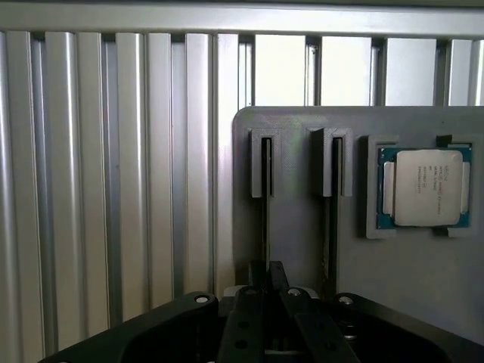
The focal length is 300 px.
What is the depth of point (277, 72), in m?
0.17
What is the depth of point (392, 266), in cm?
17.7
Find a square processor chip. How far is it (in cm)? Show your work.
Position in the image: (424, 181)
Edge pixels: (379, 187), (468, 187)
Span in pixels = 468 - 379 = 89 px
True span ≈ 5.1 cm
Depth = focal length · true span / span in pixels = 300 · 5.1 / 89 = 17.2 cm
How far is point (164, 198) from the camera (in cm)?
17.9
